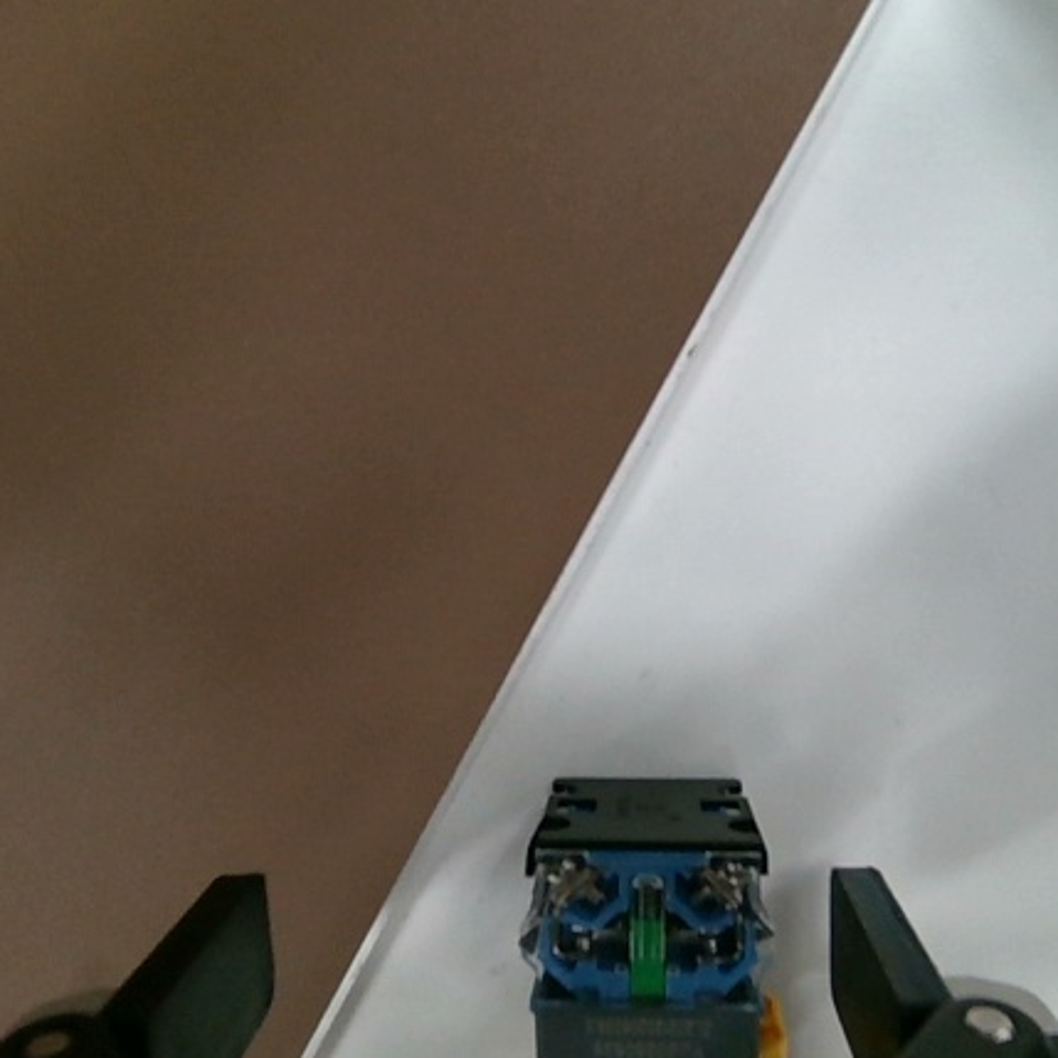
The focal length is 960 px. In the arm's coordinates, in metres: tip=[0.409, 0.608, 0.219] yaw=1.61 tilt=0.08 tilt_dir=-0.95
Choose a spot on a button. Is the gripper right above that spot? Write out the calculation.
Button: pixel (644, 933)
Spot straight below the gripper: (549, 886)
Error right in the image ≈ 0.017 m
Error up in the image ≈ 0.002 m
Image right, in the arm's axes = (cos(yaw), sin(yaw)) = (cos(1.61), sin(1.61)) = (-0.039, 0.999)
Image up, in the arm's axes = (-sin(yaw), cos(yaw)) = (-0.999, -0.039)
Move = error right × image right + error up × image up = 0.017 × (-0.039, 0.999) + 0.002 × (-0.999, -0.039) = (-0.003, 0.017) m
Goal = tip + move = (0.409, 0.608) + (-0.003, 0.017) = (0.406, 0.625) m
Length of the move = √((-0.003)² + 0.017²) = 0.017 m
Lined up (within 0.02 m)? 0.017 < 0.02, so yes
